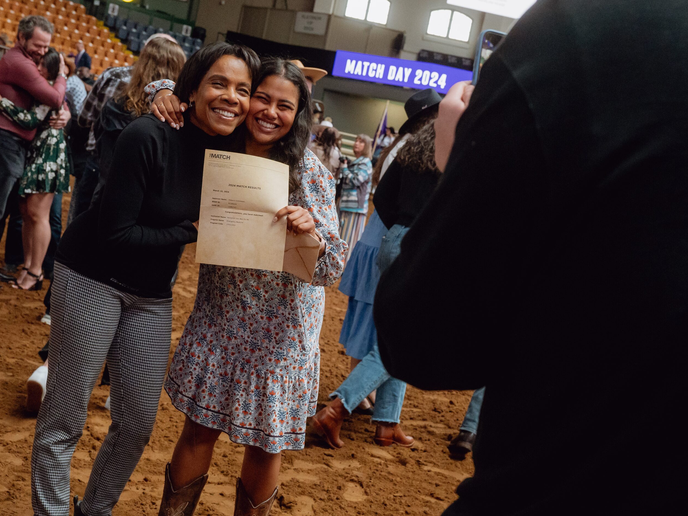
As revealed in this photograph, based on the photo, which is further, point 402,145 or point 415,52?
point 415,52

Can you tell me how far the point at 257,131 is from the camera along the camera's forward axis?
2.15 meters

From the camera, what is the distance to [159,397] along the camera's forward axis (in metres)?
2.17

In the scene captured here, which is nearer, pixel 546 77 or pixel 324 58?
pixel 546 77

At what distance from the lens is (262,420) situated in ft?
6.89

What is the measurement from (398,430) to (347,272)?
1000 millimetres

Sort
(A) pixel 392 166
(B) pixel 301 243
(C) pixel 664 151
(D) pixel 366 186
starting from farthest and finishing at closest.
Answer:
(D) pixel 366 186 → (A) pixel 392 166 → (B) pixel 301 243 → (C) pixel 664 151

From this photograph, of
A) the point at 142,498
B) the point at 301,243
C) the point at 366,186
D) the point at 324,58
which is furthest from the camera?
the point at 324,58

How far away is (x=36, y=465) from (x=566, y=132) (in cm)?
215

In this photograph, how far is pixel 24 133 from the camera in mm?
4576

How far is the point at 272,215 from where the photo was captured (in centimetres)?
193

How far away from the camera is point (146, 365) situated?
213 cm

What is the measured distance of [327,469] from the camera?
3.24m

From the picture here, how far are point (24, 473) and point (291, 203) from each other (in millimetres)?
1721

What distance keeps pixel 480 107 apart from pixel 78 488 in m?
2.59

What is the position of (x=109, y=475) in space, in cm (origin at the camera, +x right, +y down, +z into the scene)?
(-83, 77, 216)

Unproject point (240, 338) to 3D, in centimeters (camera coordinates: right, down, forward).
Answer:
(-36, 28, 212)

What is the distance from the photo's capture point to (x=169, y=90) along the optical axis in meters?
2.23

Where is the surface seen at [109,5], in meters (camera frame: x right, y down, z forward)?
(-7.62, -8.20, 19.83)

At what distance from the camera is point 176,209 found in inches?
80.0

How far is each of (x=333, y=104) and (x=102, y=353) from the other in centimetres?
2127

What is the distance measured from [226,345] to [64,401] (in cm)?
59
